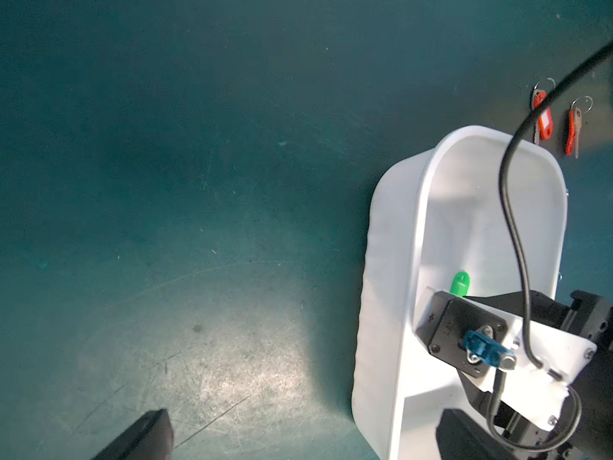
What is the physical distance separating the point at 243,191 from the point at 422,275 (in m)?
0.171

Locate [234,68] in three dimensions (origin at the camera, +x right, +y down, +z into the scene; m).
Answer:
(-0.044, -0.092, 0.179)

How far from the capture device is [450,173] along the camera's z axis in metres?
0.251

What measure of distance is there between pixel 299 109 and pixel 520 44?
0.809ft

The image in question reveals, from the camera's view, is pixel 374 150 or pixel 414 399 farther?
pixel 414 399

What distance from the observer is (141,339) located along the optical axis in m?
0.168

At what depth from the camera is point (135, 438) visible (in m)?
0.074

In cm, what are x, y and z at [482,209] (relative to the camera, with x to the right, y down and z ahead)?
(17.0, -1.8, 27.9)

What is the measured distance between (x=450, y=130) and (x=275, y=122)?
0.529 feet

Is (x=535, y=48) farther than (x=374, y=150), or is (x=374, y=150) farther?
(x=535, y=48)

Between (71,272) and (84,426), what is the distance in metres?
0.085

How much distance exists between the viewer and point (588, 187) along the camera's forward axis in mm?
365

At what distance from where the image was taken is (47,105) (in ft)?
0.472

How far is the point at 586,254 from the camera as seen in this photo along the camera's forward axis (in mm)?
380

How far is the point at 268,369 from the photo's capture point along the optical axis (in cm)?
20.3

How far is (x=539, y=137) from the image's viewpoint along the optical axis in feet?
1.024

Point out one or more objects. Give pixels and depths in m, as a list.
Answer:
- box wall (388,284): 0.188 m
